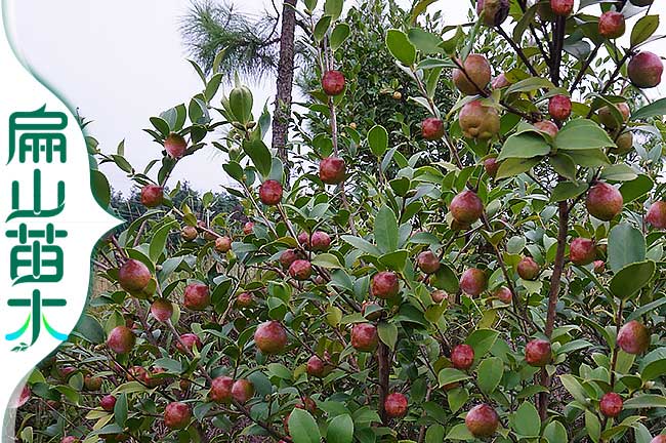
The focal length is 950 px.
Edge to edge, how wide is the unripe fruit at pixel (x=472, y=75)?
41 mm.

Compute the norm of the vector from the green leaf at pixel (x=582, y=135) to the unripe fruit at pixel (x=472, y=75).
123 mm.

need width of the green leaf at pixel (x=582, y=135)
28 mm.

